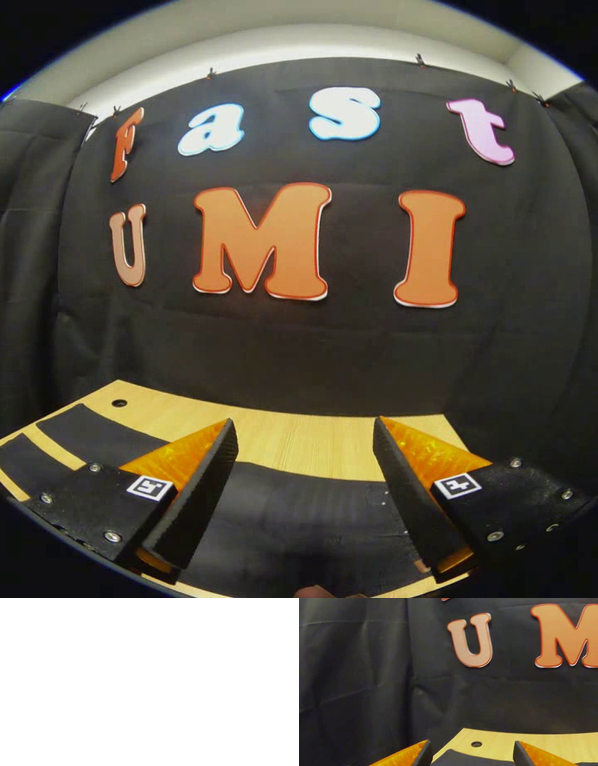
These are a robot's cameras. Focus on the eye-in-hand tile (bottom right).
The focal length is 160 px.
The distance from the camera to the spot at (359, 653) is 814mm.
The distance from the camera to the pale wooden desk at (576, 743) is 500mm.
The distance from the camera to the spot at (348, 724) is 732mm.
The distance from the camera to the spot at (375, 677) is 883mm.
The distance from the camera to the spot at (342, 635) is 735mm.
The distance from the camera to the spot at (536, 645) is 639mm.
